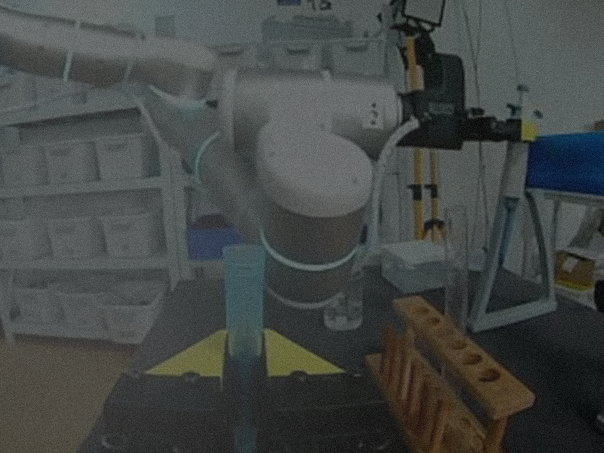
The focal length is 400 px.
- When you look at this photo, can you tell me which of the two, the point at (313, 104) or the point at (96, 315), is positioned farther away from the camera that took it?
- the point at (96, 315)
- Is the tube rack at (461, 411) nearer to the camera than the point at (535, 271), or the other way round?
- the tube rack at (461, 411)
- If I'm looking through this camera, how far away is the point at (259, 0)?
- approx. 2.33 m
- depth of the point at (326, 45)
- approx. 1.94 m
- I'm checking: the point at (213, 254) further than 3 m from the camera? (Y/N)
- N
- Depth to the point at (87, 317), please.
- approx. 1.99 m
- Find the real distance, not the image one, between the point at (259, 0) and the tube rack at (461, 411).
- approx. 2.61 m
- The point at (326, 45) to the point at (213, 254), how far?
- approx. 1.21 m
